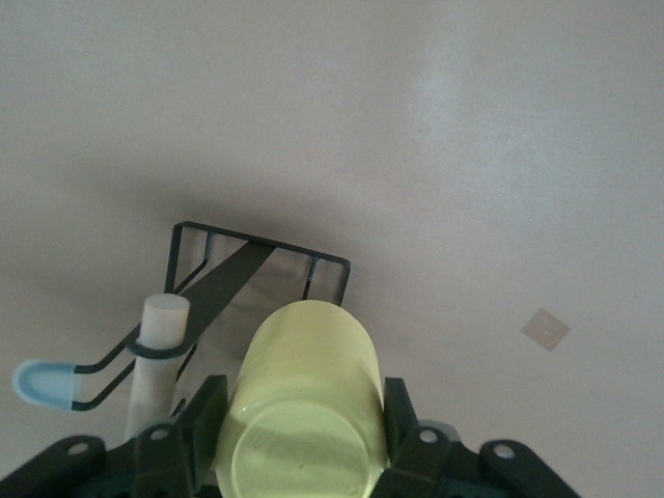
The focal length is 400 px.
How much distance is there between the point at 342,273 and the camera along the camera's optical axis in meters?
0.299

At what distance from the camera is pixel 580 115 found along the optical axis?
0.884 feet

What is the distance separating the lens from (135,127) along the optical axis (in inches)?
11.23

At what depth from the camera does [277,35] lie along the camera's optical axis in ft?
0.881

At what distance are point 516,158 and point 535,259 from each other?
0.247ft

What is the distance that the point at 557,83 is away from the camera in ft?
0.873

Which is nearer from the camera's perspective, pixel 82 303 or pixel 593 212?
pixel 593 212

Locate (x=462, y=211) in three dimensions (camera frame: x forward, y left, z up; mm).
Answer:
(287, -91, 28)

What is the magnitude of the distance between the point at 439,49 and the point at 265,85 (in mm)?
120

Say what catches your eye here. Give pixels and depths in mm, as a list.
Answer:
- yellow cup (307, 399): 128 mm

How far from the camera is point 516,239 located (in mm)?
289

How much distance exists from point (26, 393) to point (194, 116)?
0.648 ft

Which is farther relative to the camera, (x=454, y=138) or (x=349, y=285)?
(x=349, y=285)

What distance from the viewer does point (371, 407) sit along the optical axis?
137 mm

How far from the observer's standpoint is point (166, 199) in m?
0.295

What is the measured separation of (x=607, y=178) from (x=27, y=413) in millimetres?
493

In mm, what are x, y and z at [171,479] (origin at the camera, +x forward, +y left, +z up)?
(89, 37, -52)

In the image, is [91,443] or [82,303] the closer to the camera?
[91,443]
